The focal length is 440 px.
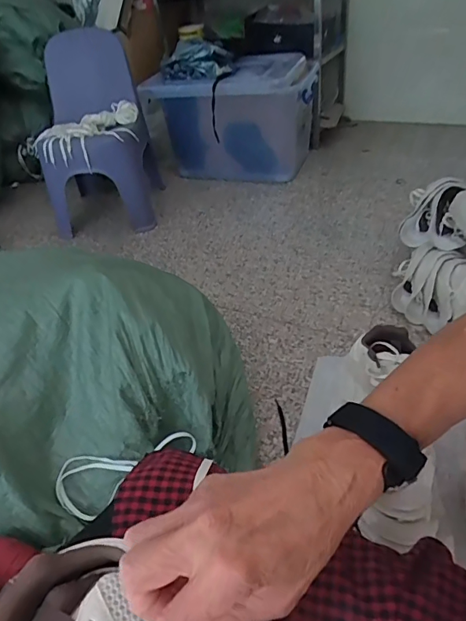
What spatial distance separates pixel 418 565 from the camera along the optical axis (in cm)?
34.5

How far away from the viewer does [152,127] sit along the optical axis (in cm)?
188.5

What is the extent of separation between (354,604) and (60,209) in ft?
4.84

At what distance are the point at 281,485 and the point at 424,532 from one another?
548 mm

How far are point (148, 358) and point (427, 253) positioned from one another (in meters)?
0.74

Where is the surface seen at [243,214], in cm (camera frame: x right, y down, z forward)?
(3.8, -33.9, 157.5)

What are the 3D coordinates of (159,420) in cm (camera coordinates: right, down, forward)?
(-12.2, 18.3, 74.4)

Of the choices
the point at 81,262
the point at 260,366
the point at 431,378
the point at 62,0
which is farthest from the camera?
the point at 62,0

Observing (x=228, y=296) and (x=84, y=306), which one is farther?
(x=228, y=296)

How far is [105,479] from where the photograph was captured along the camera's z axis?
0.72 metres

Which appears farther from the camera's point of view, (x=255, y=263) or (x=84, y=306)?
(x=255, y=263)

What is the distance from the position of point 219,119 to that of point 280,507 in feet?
5.05

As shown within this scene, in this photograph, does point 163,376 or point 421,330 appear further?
point 421,330

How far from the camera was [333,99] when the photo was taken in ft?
6.87

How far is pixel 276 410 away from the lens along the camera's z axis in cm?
93.6

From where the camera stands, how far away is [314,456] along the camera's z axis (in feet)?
0.93

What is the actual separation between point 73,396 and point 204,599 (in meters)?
0.61

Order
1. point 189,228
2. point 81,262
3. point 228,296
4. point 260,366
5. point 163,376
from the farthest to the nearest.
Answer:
1. point 189,228
2. point 228,296
3. point 260,366
4. point 81,262
5. point 163,376

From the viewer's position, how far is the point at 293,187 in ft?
5.60

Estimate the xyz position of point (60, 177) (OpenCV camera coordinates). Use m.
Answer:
(-0.558, -0.431, 1.438)

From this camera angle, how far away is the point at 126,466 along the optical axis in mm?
712

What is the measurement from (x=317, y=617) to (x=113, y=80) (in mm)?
1602

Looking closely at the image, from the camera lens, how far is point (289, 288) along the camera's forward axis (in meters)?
1.25
